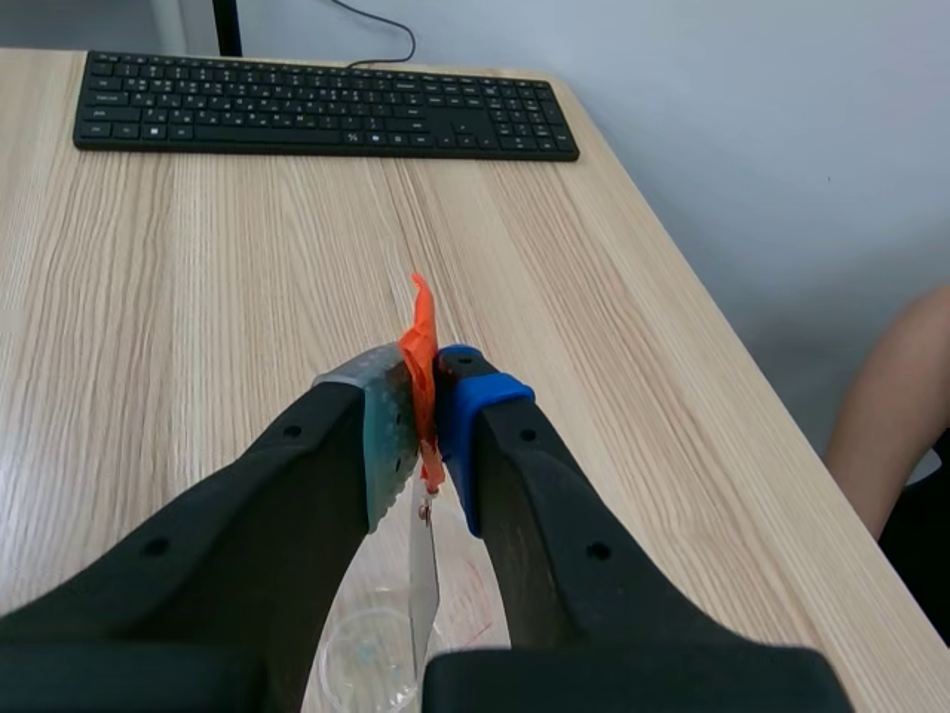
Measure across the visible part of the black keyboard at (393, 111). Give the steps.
Physical size ~ 40.7 cm
Endpoints: (78, 100), (563, 118)
Size in the image = sqrt((563 - 78)**2 + (118 - 100)**2) = 485 px
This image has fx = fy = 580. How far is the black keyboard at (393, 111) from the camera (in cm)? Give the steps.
Distance = focal length * physical size / size in the image = 580 * 40.7 / 485 = 48.7 cm
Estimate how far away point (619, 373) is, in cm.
40.0
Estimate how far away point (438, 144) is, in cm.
50.2
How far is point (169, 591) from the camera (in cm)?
5.6
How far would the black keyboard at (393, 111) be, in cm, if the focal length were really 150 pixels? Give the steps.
Distance = focal length * physical size / size in the image = 150 * 40.7 / 485 = 12.6 cm
